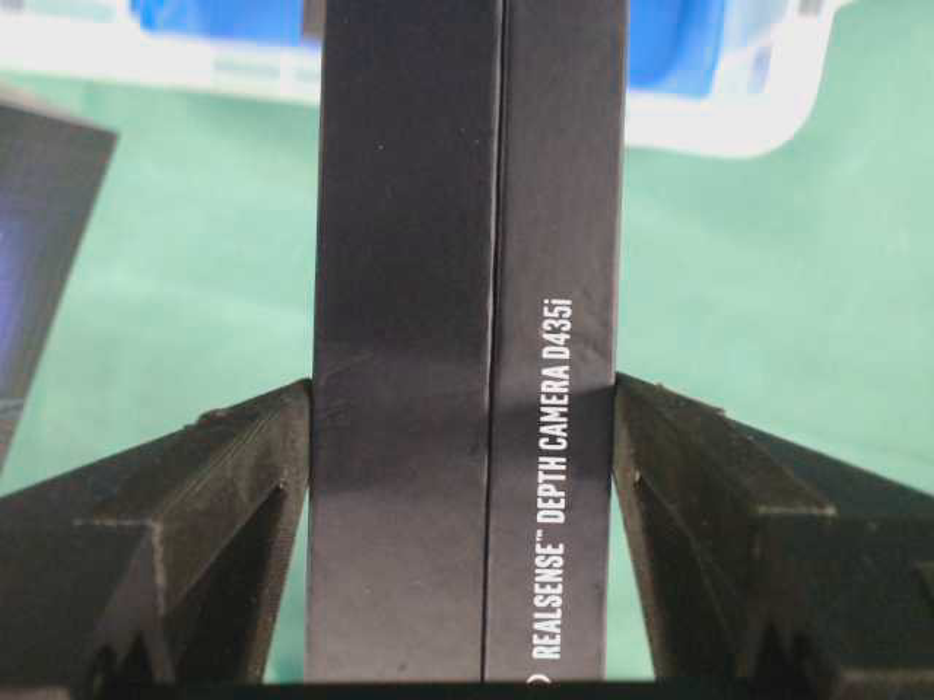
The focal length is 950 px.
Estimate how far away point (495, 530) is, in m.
0.14
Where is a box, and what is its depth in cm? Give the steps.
Location: (562, 47)
Edges: (495, 338), (614, 342)
Apparent size = √((614 - 495)² + (342 - 338)²) = 119 px
True size ≈ 1.8 cm
Depth = focal length · true size / apparent size = 950 · 1.8 / 119 = 14.4 cm
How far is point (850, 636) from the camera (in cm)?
7.7
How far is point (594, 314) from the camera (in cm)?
14.0
